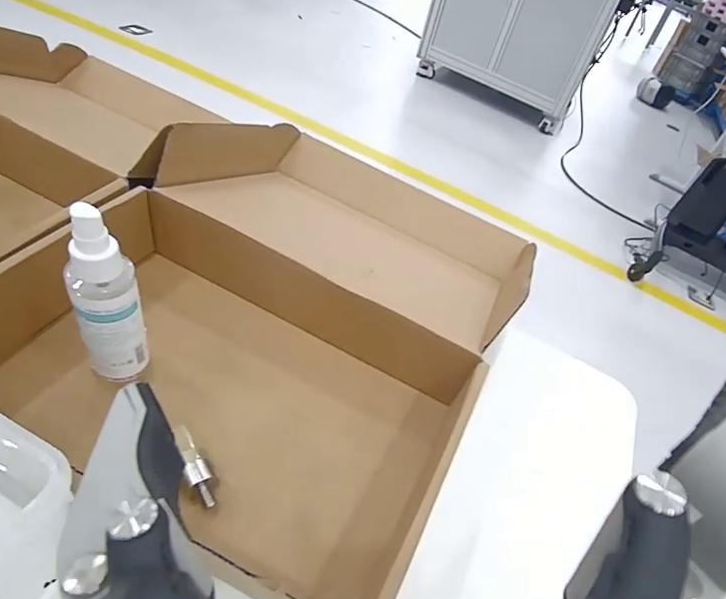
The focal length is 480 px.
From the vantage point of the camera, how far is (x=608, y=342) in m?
1.418

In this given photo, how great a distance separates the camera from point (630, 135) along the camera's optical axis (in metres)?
2.937

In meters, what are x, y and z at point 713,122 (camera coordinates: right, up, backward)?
(2.898, 1.510, -3.721)

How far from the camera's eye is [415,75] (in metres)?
2.771

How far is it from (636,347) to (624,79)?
3496 mm

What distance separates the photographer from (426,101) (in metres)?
2.514

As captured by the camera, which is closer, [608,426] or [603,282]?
[608,426]

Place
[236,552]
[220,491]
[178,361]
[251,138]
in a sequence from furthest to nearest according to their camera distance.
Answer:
[251,138] → [178,361] → [220,491] → [236,552]

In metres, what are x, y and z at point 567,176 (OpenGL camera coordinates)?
(0.965, 0.600, -2.242)

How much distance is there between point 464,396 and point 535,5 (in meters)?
2.531

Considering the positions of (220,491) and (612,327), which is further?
(612,327)

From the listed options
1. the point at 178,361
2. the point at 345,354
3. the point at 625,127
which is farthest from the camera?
the point at 625,127

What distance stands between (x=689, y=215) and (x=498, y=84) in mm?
1291

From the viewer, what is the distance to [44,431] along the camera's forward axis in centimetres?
32.8

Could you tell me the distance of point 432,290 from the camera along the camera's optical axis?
444mm

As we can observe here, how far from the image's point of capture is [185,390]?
1.216 ft

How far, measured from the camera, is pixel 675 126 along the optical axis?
333.1 cm

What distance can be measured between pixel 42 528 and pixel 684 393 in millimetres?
1569

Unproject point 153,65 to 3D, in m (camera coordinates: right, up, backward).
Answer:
(-0.862, 0.958, -2.119)

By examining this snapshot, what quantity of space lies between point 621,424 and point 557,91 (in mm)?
2460

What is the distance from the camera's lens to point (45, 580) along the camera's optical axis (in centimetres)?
25.4

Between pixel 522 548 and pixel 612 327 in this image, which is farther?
pixel 612 327

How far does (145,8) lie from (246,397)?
9.478 ft
